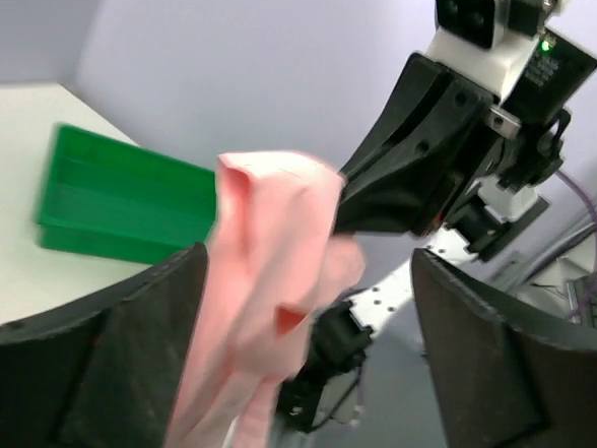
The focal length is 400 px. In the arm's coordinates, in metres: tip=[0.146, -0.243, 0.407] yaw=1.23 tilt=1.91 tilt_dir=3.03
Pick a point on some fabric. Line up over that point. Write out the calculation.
Fabric: at (280, 267)
Going straight down, the gripper lands at: (234, 348)
Offset right in the image ~ 0.001 m
Offset up in the image ~ 0.018 m
Image right, in the arm's axes = (cos(yaw), sin(yaw)) = (cos(1.23), sin(1.23)) = (0.334, 0.942)
Image up, in the arm's axes = (-sin(yaw), cos(yaw)) = (-0.942, 0.334)
Move = offset right * image right + offset up * image up = 0.001 * (0.334, 0.942) + 0.018 * (-0.942, 0.334) = (-0.017, 0.007) m
Goal = tip + move = (0.146, -0.243) + (-0.017, 0.007) = (0.129, -0.236) m
Length of the move = sqrt((-0.017)**2 + 0.007**2) = 0.018 m
Already lined up (within 0.02 m)? 0.018 < 0.02, so yes
